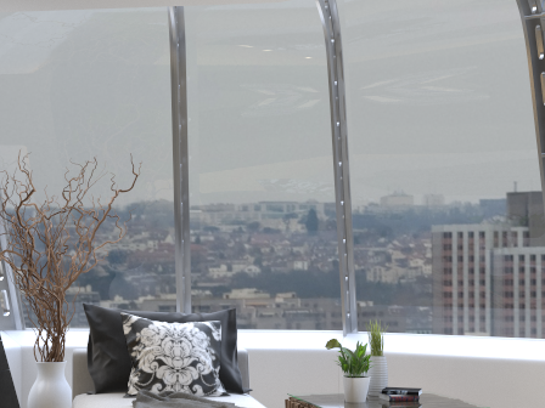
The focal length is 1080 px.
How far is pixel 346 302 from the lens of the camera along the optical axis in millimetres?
8260

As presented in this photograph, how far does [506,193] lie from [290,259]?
1.72 meters

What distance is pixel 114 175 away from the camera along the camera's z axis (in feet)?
27.1

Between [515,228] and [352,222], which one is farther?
[352,222]

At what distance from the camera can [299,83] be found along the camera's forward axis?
8090mm

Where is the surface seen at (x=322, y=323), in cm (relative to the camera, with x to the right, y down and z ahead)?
(39, 94, 853)

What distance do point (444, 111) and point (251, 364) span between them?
7.51 ft

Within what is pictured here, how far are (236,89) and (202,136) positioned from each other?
0.44 meters

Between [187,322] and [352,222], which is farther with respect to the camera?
[352,222]

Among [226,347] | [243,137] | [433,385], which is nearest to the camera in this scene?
[226,347]

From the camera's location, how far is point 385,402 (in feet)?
21.4

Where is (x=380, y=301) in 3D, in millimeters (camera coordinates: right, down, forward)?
(810, 747, 8333)

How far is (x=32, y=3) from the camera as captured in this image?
6.72 metres

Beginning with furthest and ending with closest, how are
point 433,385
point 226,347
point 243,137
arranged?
point 243,137, point 433,385, point 226,347

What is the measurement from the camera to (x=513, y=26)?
24.0ft

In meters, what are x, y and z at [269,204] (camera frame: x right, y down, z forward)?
(-0.03, 0.01, 8.30)

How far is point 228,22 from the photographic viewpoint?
25.8 feet

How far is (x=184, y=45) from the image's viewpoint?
7.96 metres

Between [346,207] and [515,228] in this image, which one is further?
[346,207]

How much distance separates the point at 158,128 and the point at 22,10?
5.33ft

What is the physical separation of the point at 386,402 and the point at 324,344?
1.60 metres

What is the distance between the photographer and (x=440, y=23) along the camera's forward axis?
296 inches

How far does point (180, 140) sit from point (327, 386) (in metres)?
2.13
